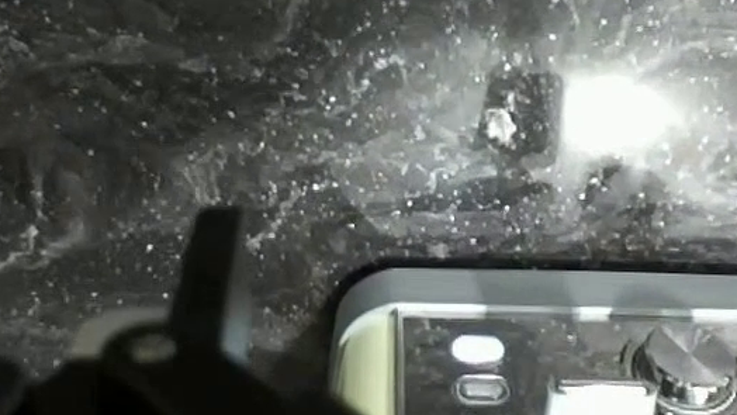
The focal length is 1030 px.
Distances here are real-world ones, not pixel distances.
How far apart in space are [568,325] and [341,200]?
87 mm

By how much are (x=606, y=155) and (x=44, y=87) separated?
18.6cm

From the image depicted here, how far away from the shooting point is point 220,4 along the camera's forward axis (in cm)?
30.7

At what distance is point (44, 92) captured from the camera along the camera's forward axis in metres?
0.33

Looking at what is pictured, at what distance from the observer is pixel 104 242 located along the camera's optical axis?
1.185 feet

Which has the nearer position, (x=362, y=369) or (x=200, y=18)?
(x=200, y=18)

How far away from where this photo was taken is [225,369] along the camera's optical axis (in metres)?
0.11

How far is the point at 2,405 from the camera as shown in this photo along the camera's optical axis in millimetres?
104

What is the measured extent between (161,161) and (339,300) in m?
0.09

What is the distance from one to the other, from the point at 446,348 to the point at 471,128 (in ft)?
0.24

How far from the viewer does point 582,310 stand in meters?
0.36

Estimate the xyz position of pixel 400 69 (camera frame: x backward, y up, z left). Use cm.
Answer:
(-32.3, 4.4, -1.0)

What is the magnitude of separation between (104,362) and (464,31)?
224 mm

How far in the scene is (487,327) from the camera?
1.147 feet

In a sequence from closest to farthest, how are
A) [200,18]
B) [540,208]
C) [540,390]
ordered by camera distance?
[200,18]
[540,390]
[540,208]

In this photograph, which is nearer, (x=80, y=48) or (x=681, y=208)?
(x=80, y=48)

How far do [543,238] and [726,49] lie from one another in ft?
0.29

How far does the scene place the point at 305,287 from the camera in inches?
14.75

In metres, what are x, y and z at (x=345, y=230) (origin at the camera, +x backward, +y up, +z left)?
(-0.360, -0.007, 0.008)

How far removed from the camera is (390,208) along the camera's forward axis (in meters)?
0.36

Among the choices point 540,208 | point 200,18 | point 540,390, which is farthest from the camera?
point 540,208

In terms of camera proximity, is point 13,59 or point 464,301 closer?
point 13,59

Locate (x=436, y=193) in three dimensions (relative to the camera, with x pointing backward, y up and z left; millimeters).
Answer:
(-353, 5, -23)
